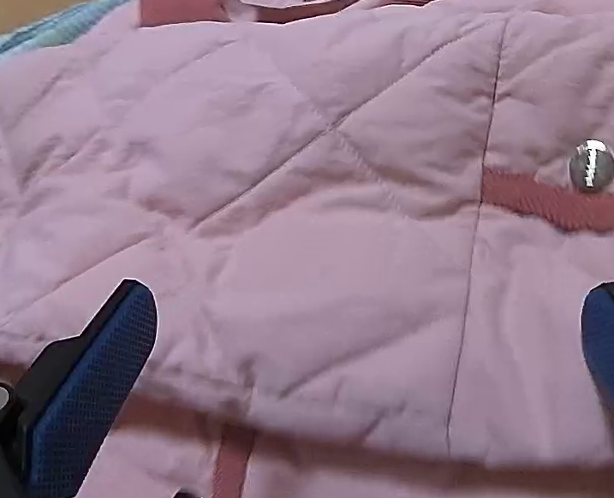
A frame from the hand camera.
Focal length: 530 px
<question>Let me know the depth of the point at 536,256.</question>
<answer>0.133 m.</answer>
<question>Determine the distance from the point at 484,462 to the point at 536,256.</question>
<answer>0.057 m.</answer>
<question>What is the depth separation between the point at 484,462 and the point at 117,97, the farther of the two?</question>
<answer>0.090 m.</answer>
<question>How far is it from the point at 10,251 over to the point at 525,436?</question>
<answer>0.194 m.</answer>
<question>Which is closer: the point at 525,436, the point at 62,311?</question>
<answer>The point at 525,436.</answer>
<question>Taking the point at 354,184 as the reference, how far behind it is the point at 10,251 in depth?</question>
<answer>0.036 m.</answer>
